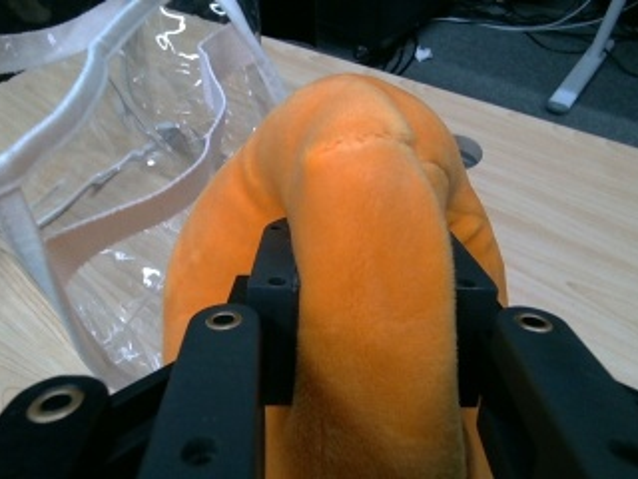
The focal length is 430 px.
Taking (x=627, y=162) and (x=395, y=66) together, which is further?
(x=395, y=66)

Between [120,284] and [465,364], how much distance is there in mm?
318

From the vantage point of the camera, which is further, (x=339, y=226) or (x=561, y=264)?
(x=561, y=264)

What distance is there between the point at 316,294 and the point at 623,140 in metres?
1.556

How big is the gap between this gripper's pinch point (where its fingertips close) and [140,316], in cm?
25.6

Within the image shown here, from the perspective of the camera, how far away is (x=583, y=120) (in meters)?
1.361

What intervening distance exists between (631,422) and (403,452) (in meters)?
0.032

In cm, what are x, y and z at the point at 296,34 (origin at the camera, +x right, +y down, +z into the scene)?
(-8.9, -79.8, 168.4)

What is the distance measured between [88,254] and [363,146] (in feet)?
0.481

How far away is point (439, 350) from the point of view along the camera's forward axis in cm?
7.0

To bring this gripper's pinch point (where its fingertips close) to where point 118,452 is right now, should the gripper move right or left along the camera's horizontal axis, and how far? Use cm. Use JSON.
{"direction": "left", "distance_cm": 3.8}

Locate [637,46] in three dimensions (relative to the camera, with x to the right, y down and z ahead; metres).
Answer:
(1.169, -0.708, 1.582)

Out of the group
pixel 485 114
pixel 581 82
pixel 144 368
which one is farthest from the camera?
pixel 581 82

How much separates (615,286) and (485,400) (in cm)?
29.0

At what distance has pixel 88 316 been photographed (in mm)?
324

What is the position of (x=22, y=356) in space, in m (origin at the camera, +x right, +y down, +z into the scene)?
(-0.213, 0.084, 0.309)

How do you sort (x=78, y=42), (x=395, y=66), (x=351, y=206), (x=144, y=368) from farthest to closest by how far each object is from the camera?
(x=395, y=66) → (x=78, y=42) → (x=144, y=368) → (x=351, y=206)

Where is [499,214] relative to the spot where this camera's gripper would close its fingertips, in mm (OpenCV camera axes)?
(138, -27, 240)

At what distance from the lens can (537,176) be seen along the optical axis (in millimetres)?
374

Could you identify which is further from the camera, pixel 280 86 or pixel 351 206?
pixel 280 86

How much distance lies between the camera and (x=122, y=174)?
41.9cm

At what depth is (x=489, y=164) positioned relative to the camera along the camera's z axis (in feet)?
1.275

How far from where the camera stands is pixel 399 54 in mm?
1663

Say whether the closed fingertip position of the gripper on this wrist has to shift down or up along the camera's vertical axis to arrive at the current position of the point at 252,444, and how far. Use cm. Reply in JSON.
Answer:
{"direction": "down", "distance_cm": 1.7}

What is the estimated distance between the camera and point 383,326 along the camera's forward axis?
0.229 feet

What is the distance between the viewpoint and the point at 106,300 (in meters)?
0.332

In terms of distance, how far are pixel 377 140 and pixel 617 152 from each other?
40.6cm
